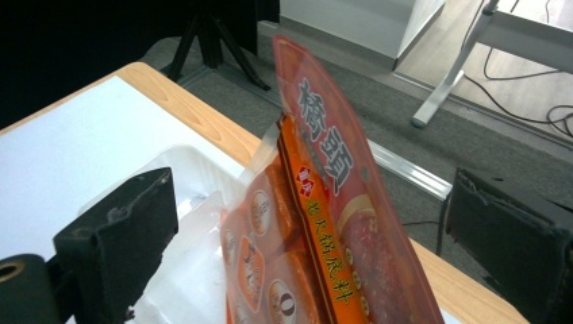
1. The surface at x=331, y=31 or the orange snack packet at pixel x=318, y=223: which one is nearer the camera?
orange snack packet at pixel x=318, y=223
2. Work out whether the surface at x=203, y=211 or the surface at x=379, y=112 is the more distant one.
surface at x=379, y=112
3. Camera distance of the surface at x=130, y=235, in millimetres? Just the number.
67
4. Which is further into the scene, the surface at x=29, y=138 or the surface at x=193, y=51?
surface at x=193, y=51
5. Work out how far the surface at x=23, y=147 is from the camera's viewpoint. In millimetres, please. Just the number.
428
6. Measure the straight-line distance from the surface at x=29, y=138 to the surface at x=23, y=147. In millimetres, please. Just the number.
18
